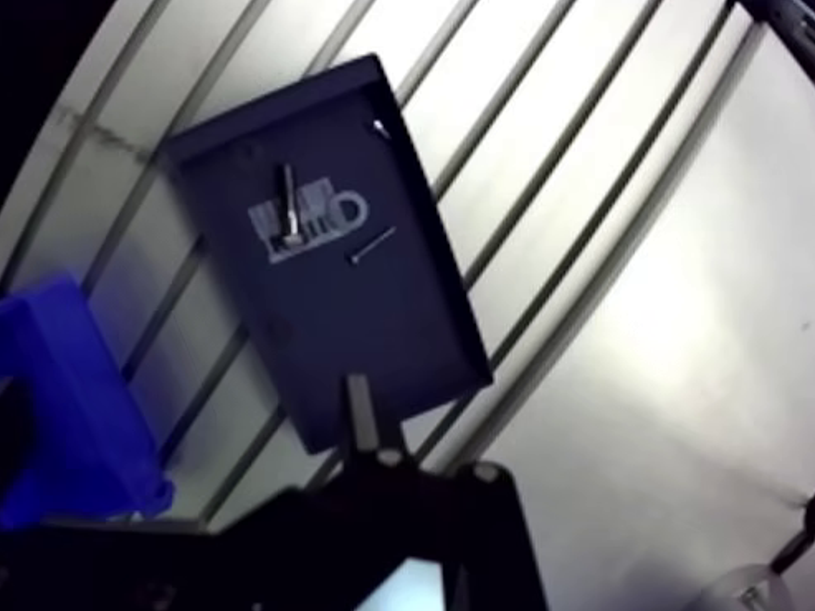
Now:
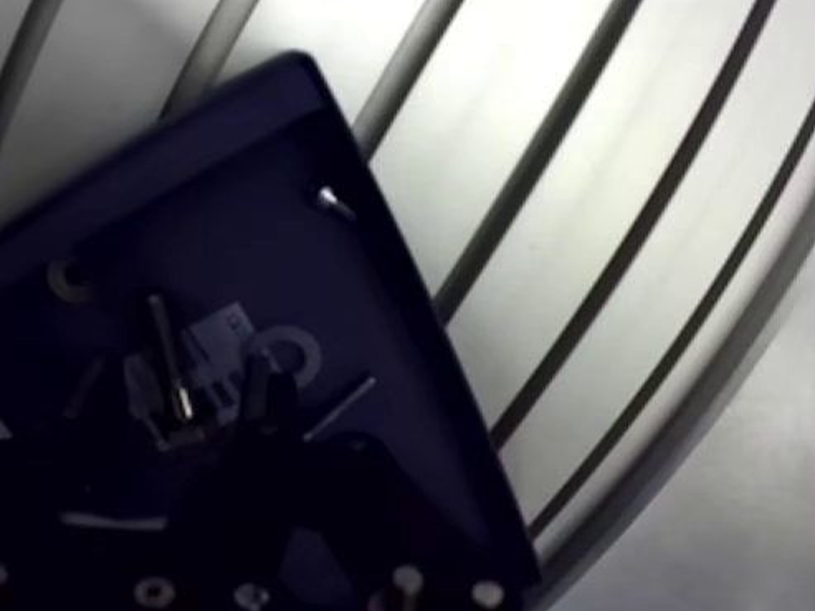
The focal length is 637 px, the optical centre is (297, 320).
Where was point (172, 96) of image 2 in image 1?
[308, 69]
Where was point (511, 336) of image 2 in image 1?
[472, 217]
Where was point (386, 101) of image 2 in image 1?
[409, 87]
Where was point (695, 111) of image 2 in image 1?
[579, 104]
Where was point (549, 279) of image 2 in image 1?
[493, 189]
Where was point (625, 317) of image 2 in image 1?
[540, 220]
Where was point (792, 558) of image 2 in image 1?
[699, 453]
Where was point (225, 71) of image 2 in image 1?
[334, 63]
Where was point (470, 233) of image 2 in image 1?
[448, 157]
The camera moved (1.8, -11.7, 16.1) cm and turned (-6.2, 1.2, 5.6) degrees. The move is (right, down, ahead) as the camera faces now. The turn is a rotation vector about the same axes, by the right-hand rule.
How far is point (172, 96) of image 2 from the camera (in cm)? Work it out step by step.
In image 1: (308, 69)
Lens distortion: too large to triangulate
Depth by eye: about 17.0 cm
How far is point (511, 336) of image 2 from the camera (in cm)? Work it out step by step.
In image 1: (472, 217)
Lens distortion: too large to triangulate
Depth by eye: about 20.7 cm
